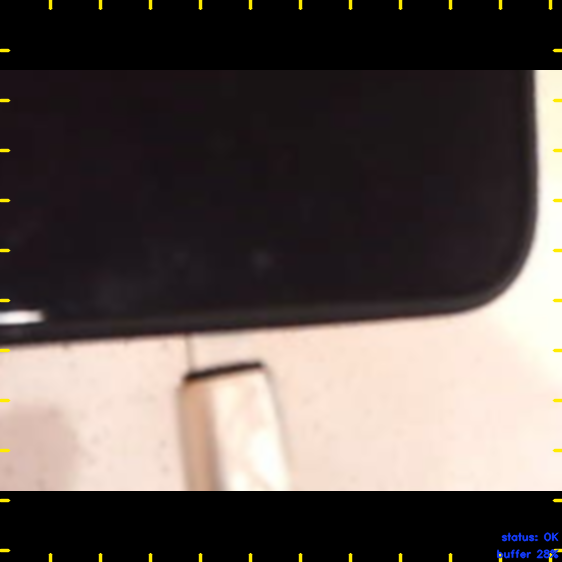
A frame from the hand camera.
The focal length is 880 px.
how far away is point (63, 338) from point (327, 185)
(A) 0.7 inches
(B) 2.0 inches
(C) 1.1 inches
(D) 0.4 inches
C
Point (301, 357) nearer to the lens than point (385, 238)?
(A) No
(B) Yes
A
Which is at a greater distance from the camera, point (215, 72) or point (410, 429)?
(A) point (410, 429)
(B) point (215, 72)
A
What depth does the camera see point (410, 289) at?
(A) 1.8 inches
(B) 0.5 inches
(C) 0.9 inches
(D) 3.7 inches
D
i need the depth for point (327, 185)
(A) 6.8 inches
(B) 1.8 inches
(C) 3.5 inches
C
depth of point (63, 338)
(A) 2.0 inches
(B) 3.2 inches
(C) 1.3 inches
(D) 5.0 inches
B
